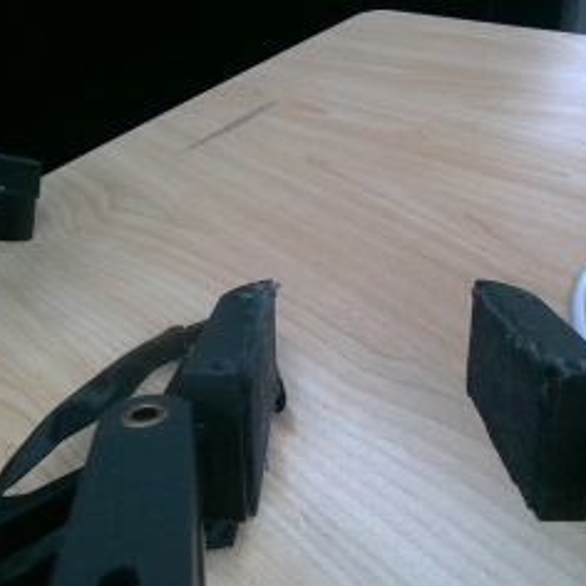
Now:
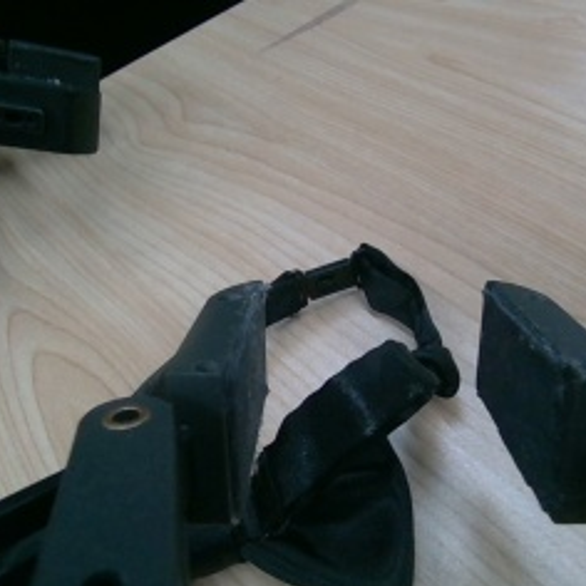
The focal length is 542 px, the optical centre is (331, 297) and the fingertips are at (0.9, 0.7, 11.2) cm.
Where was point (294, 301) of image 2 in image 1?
[179, 348]
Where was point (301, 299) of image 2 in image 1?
[184, 346]
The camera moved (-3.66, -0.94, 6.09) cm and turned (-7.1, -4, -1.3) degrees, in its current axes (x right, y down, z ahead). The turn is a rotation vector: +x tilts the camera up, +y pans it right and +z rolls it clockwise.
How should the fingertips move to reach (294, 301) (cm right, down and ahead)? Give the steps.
Match in image 1: (179, 348)
Lens distortion: small
Corrected for the turn = (179, 348) rotated by (7.1, 4, 1.3) degrees = (219, 277)
Parallax in x = 219 − 294 = -75 px
Pixels from centre = 219 − 331 = -112 px
Depth = (focal length × move right − pixels from centre × move ahead) ÷ parallax = (542 × (-3.66) − (-112) × 6.09) ÷ (-75) = (-1983.72 − (-682.08)) ÷ (-75) = -1301.64 ÷ (-75) = 17.4 cm
Right of the camera = (x − centre x) × depth ÷ focal length = (294 − 331) × 17.4 ÷ 542 = -1.2 cm
Down from the camera = (y − centre y) × depth ÷ focal length = (301 − 297) × 17.4 ÷ 542 = 0.1 cm
From the fingertips = (right, down, depth) − fingertips = (-1.2, 0.1, 17.4) − (0.9, 0.7, 11.2) = (-2.1, -0.6, 6.2) cm
Between the fingers? no
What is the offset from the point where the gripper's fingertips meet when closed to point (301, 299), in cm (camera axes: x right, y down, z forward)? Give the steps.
Match in image 1: (184, 346)
Lens distortion: small
Corrected for the turn = (184, 346) rotated by (7.1, 4, 1.3) degrees = (224, 276)
Parallax in x = 224 − 301 = -77 px
Pixels from centre = 224 − 331 = -107 px
Depth = (focal length × move right − pixels from centre × move ahead) ÷ parallax = (542 × (-3.66) − (-107) × 6.09) ÷ (-77) = (-1983.72 − (-651.63)) ÷ (-77) = -1332.09 ÷ (-77) = 17.3 cm
Right of the camera = (x − centre x) × depth ÷ focal length = (301 − 331) × 17.3 ÷ 542 = -1.0 cm
Down from the camera = (y − centre y) × depth ÷ focal length = (299 − 297) × 17.3 ÷ 542 = 0.1 cm
From the fingertips = (right, down, depth) − fingertips = (-1.0, 0.1, 17.3) − (0.9, 0.7, 11.2) = (-1.9, -0.6, 6.1) cm
Between the fingers? no
